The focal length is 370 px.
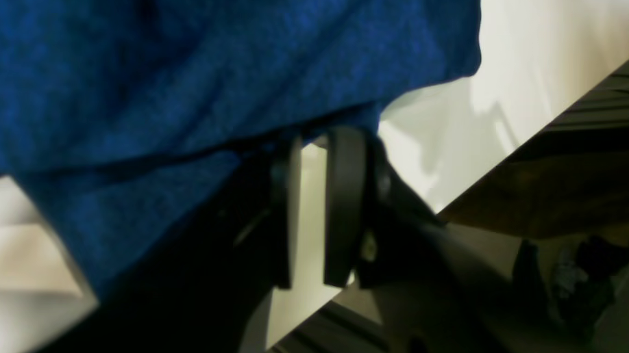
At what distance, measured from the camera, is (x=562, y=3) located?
0.832 feet

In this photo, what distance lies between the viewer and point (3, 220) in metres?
0.105

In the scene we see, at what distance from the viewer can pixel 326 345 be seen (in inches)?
11.05

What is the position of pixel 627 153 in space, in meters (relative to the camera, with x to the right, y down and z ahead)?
(0.653, -0.048, 0.746)

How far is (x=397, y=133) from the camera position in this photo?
0.177 metres

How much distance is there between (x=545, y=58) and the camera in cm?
24.6

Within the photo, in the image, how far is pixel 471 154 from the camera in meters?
0.210

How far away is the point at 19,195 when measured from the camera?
0.106 m

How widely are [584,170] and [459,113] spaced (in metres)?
0.800

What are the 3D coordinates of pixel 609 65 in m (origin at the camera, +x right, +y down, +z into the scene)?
(0.250, -0.095, 0.304)

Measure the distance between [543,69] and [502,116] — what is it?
58mm

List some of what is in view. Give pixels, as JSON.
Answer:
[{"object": "T-shirt", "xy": [157, 48]}]

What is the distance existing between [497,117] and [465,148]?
0.037 m

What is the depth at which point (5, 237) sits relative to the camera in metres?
0.105
